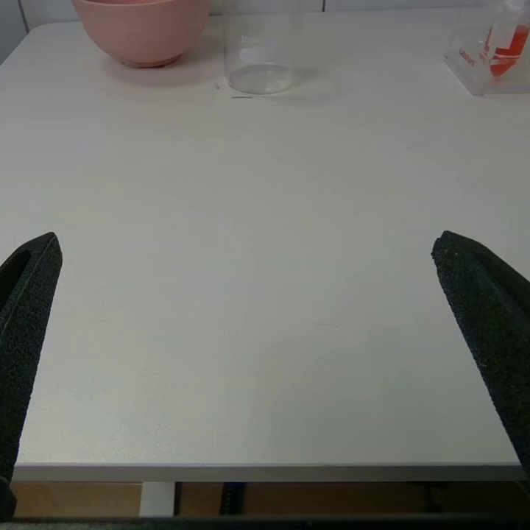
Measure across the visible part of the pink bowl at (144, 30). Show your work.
Real span ≈ 11.5 cm
Edges: (87, 33), (200, 33)
Span in the image = 200 - 87 = 113 px
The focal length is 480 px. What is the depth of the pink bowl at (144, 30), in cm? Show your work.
Depth = focal length * real span / span in the image = 480 * 11.5 / 113 = 48.8 cm
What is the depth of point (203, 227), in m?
0.32
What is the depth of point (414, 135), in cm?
39.0
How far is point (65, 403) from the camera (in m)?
0.24
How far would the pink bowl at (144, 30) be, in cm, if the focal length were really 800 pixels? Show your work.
Depth = focal length * real span / span in the image = 800 * 11.5 / 113 = 81.4 cm
